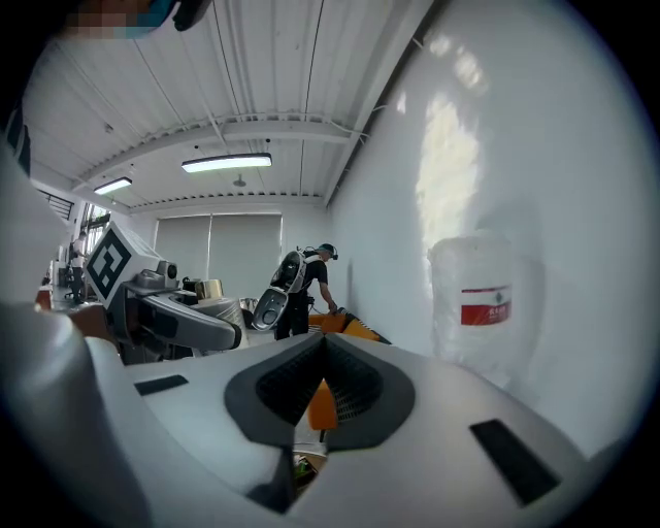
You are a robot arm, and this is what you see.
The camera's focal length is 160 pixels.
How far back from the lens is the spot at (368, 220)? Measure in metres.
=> 1.60 m
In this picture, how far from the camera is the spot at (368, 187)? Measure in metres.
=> 1.57 m
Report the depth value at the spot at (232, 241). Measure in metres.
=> 3.19 m
